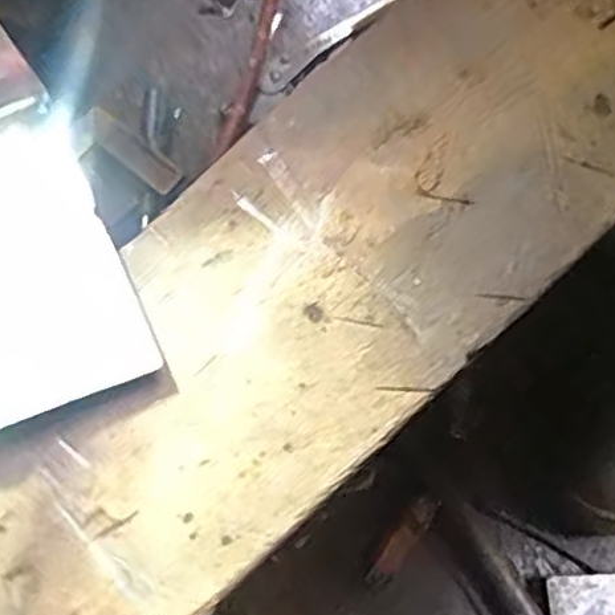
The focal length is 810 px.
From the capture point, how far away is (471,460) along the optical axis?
62.6cm

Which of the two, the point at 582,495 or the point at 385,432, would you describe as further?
the point at 582,495

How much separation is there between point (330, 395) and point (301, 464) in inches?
1.29

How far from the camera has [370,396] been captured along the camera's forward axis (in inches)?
14.17

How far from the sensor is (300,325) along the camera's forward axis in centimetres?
36.8

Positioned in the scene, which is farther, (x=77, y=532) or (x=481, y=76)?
(x=481, y=76)

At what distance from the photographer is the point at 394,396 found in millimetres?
360

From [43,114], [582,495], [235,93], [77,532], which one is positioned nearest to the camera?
[77,532]

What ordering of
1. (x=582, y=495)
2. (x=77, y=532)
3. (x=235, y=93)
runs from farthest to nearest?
1. (x=235, y=93)
2. (x=582, y=495)
3. (x=77, y=532)

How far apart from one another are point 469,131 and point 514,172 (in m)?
0.030

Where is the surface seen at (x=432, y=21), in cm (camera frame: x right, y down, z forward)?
(6.5, -14.8, 41.8)

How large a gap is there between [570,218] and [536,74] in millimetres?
79

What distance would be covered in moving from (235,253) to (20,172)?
11.7cm

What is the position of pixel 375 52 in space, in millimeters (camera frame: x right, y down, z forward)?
(35, -131, 412)

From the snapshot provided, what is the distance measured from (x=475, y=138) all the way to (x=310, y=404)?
157 mm

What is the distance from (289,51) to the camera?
0.731 metres

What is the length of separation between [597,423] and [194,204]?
14.44 inches

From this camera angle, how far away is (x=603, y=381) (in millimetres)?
608

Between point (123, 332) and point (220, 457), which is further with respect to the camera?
point (123, 332)

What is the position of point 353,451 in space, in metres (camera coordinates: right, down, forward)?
(0.020, 0.062, 0.351)

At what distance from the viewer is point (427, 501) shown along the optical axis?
62.0cm

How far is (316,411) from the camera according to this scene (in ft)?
1.168

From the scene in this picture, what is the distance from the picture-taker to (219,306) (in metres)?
0.370
